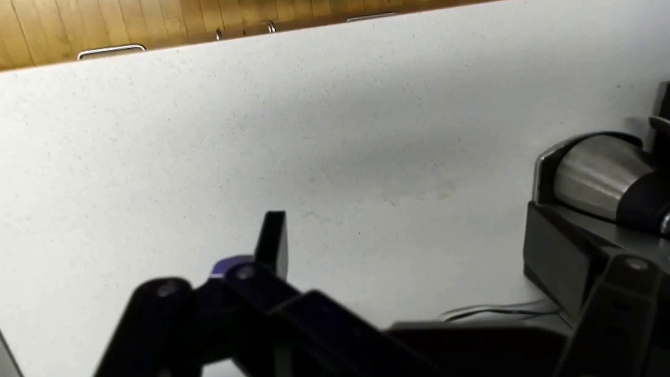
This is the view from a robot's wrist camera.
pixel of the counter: (294, 126)
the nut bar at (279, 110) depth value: Not in this picture.
